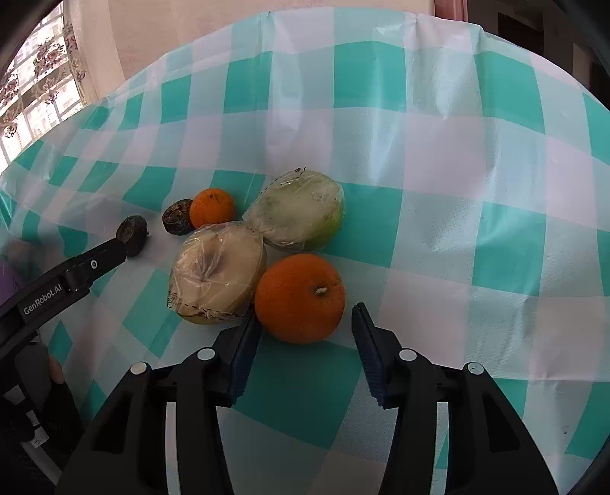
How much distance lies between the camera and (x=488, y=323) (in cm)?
10.7

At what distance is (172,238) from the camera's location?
0.188m

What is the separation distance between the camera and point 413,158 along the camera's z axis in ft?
0.451

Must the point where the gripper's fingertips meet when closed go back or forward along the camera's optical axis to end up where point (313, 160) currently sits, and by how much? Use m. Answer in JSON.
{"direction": "forward", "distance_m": 0.039}

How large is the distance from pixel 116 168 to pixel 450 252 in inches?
14.71

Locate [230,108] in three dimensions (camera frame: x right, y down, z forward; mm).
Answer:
(-71, -134, 180)

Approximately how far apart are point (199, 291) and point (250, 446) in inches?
3.44

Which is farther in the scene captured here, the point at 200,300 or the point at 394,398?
the point at 200,300

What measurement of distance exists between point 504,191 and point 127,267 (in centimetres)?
30.6

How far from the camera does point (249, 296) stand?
0.113 meters

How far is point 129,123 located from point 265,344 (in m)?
0.355

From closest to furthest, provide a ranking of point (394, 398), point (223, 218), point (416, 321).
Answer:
1. point (394, 398)
2. point (416, 321)
3. point (223, 218)

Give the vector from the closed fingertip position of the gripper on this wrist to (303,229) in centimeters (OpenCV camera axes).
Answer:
(-0.3, -5.0, 0.5)

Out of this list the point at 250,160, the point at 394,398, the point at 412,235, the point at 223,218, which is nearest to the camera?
the point at 394,398

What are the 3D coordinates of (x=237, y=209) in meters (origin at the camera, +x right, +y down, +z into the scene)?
(-0.059, -0.037, 0.191)

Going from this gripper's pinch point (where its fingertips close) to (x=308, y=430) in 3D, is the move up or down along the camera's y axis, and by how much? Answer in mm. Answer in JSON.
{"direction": "down", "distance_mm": 50}

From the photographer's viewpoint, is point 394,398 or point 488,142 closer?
point 394,398

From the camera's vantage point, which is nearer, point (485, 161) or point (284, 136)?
point (485, 161)

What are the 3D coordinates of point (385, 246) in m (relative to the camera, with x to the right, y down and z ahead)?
(0.052, -0.004, 0.151)

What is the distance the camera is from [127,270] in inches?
6.72

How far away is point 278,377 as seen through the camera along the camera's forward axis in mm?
110

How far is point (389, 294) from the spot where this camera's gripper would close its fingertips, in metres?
0.050

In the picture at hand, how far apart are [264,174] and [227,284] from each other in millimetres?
112

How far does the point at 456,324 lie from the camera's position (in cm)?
11.3

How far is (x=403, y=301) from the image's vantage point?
129 mm

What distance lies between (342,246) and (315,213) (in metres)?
0.035

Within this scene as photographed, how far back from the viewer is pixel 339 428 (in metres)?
0.090
